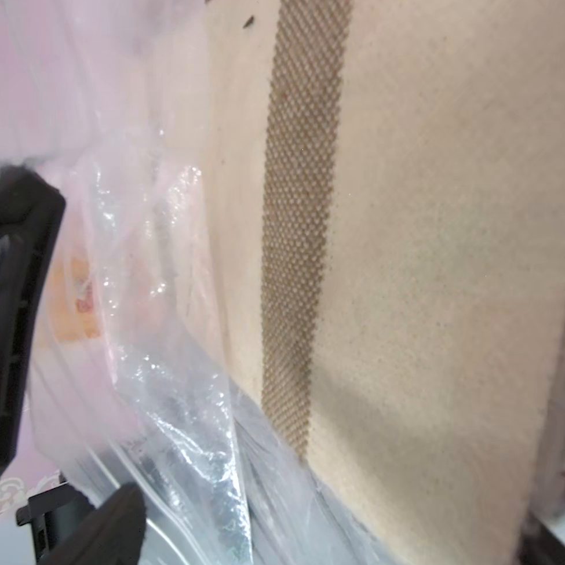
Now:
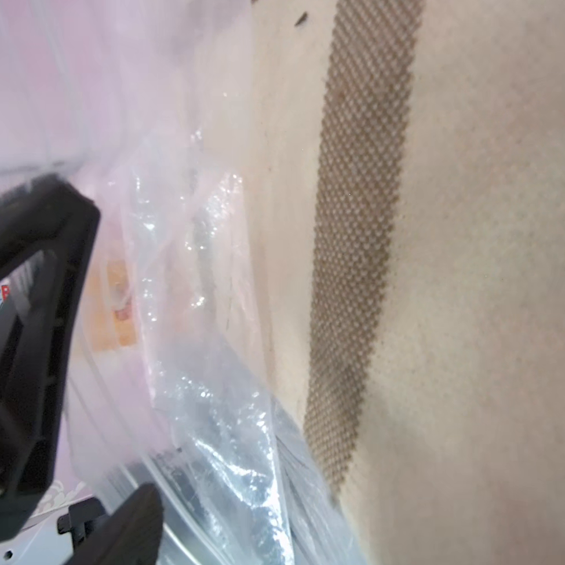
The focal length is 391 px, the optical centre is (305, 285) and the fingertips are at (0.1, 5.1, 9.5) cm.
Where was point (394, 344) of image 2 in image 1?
[333, 320]
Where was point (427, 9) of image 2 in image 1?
[353, 22]
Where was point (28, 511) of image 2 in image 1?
out of view
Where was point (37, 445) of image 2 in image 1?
[1, 420]
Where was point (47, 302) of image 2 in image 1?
[12, 284]
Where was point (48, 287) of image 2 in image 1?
[13, 270]
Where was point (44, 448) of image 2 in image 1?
[7, 424]
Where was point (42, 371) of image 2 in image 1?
[6, 350]
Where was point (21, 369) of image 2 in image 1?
out of view
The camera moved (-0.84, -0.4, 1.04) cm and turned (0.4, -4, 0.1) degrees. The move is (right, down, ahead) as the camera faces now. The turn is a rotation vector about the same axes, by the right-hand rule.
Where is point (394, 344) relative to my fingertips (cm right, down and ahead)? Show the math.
Same point in image 1: (333, 320)
Lens distortion: small
With the camera's turn undone = (333, 320) rotated by (-0.4, 4, -0.1) degrees = (361, 323)
Shift in x = 361 - 394 = -33 px
Pixels from centre = 361 - 305 = 56 px
Depth = (focal length · move right - pixels from centre · move ahead) / shift = (391 · (-0.84) - 56 · 1.04) / (-33) = (-328.44 - 58.24) / (-33) = -386.68 / (-33) = 11.7 cm
Right of the camera = (x - centre x) · depth / focal length = (394 - 305) · 11.7 / 391 = 2.7 cm
Down from the camera = (y - centre y) · depth / focal length = (344 - 285) · 11.7 / 391 = 1.8 cm
From the fingertips = (right, down, depth) - fingertips = (2.7, 1.8, 11.7) - (0.1, 5.1, 9.5) = (2.6, -3.3, 2.2) cm
Between the fingers? no
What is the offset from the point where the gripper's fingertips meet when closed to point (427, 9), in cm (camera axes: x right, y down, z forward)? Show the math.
Same point in image 1: (353, 22)
Lens distortion: small
With the camera's turn undone = (353, 22) rotated by (-0.4, 4, -0.1) degrees = (380, 23)
Shift in x = 380 - 427 = -47 px
Pixels from centre = 380 - 305 = 75 px
Depth = (focal length · move right - pixels from centre · move ahead) / shift = (391 · (-0.84) - 75 · 1.04) / (-47) = (-328.44 - 78) / (-47) = -406.44 / (-47) = 8.6 cm
Right of the camera ≈ 2.7 cm
Down from the camera ≈ -5.7 cm
From the fingertips = (right, down, depth) - fingertips = (2.7, -5.7, 8.6) - (0.1, 5.1, 9.5) = (2.6, -10.8, -0.9) cm
Between the fingers? no
